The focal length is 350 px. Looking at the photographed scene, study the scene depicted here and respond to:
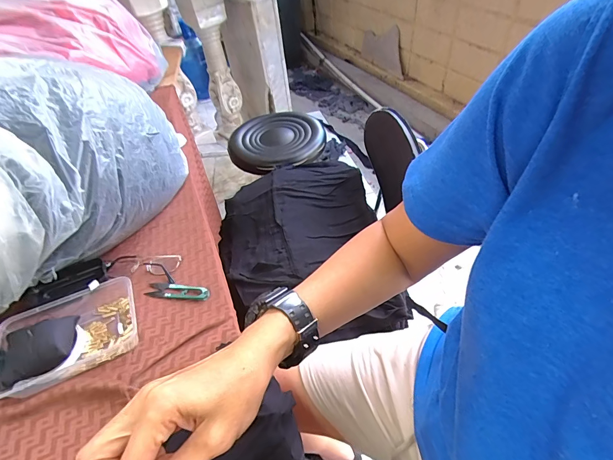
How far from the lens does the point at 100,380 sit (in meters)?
0.43

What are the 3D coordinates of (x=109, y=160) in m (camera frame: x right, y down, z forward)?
(-0.292, -0.104, 0.512)

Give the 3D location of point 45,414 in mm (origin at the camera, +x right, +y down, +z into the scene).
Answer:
(-315, 222, 416)

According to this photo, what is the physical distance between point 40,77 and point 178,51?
86.7cm

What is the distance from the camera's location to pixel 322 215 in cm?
72.9

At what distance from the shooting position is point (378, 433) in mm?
471

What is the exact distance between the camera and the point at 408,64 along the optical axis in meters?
2.08

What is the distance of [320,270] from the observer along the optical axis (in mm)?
361

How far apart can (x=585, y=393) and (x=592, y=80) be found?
0.620 feet

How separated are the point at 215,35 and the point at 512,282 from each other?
1408 millimetres

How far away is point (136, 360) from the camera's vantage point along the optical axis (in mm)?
458

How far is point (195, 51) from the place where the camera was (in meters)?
2.30

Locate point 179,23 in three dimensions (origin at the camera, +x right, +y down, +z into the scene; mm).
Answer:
(-869, -1414, 2365)

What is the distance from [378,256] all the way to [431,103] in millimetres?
1828

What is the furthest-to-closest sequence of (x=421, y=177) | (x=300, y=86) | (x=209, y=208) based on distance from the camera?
(x=300, y=86) > (x=209, y=208) > (x=421, y=177)

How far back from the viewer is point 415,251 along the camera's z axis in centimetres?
38.7

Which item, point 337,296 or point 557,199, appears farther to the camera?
point 337,296

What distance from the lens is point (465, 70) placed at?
1.75m

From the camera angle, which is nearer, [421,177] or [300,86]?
[421,177]

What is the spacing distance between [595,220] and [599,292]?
0.147 feet

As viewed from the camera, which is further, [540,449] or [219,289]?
[219,289]

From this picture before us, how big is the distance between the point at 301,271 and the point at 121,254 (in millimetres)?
307

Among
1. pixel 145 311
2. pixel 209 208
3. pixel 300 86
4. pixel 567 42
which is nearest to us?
pixel 567 42
